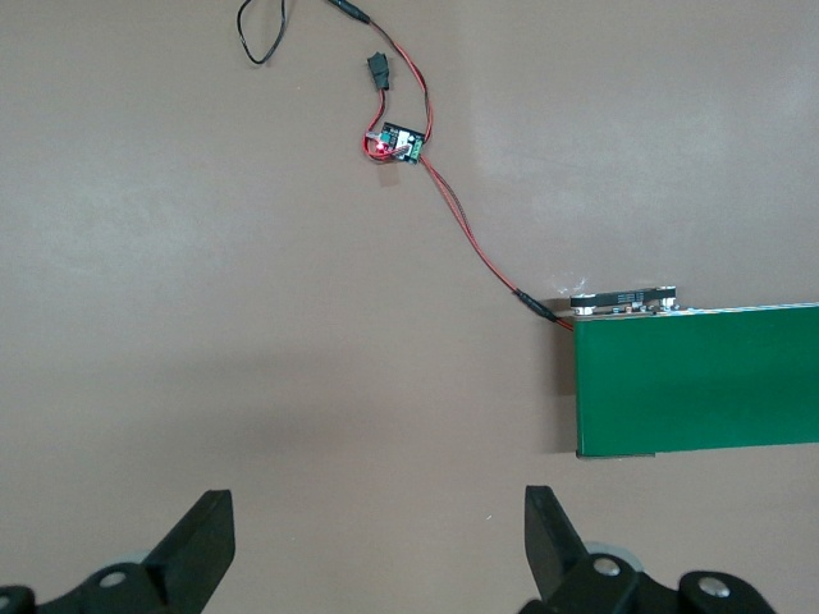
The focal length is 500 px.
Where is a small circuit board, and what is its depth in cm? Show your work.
Pixel: (397, 137)
Endpoints: (380, 137), (420, 150)
Apparent size = sqrt((420 - 380)^2 + (150 - 137)^2) = 42 px
Physical size ≈ 4.8 cm
Distance from the camera = focal length * physical size / apparent size = 500 * 4.8 / 42 = 57.1 cm
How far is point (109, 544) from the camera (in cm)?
64.0
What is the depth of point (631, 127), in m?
0.559
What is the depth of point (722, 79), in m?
0.550
